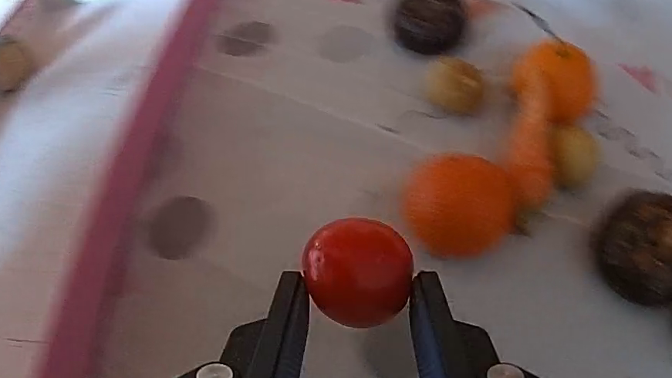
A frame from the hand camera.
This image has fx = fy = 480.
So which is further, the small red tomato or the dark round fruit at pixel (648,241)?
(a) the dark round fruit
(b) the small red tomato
a

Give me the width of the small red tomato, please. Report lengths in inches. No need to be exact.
1 inch

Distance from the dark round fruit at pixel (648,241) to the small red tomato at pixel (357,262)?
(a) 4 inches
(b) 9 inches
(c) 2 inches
a

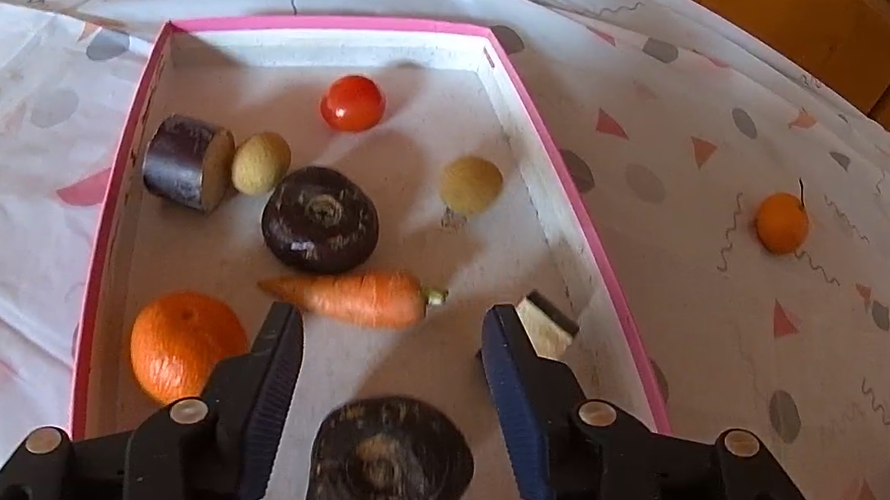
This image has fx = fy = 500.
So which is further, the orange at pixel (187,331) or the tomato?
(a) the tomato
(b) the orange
a

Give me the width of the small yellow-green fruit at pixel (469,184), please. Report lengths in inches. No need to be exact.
1 inch

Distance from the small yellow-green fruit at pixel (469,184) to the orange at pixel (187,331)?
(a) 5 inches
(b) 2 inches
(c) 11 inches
a

